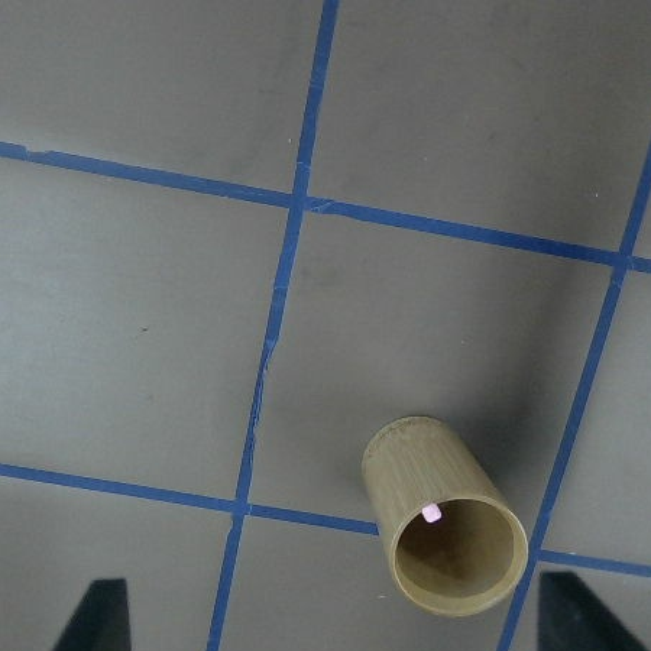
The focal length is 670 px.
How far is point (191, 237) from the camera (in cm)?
47.5
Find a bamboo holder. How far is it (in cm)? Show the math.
Pixel: (457, 563)
Edge pixels: (376, 434), (493, 603)
Size in the image = sqrt((493 - 376)**2 + (603 - 434)**2) = 206 px
Actual size ~ 14.2 cm
Distance = focal length * actual size / size in the image = 670 * 14.2 / 206 = 46.2 cm
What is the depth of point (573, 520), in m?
0.53
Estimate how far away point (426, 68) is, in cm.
44.8
